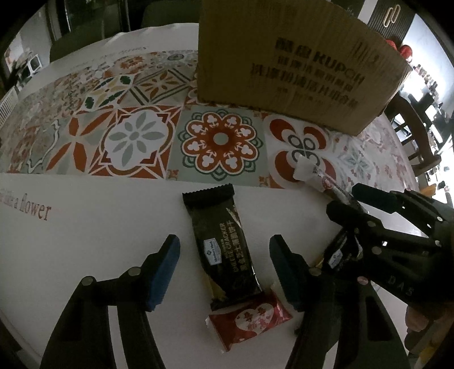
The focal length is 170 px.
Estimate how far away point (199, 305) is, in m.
0.107
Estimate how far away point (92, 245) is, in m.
0.111
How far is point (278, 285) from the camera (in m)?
0.115
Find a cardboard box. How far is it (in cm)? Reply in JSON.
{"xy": [303, 59], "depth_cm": 11.2}
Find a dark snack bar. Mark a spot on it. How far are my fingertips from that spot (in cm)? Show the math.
Where the fingertips would meet: at (224, 238), depth ≈ 13.1 cm
Dark snack bar: at (224, 255), depth ≈ 11.4 cm
Forward = object depth - fingertip depth = 11.4 - 13.1 = -1.7 cm
Right of the fingertips ≈ 0.0 cm
Down from the fingertips ≈ 0.8 cm
Total distance = √(forward² + right² + down²) = √((-1.7)² + 0.0² + 0.8²) = 1.9 cm
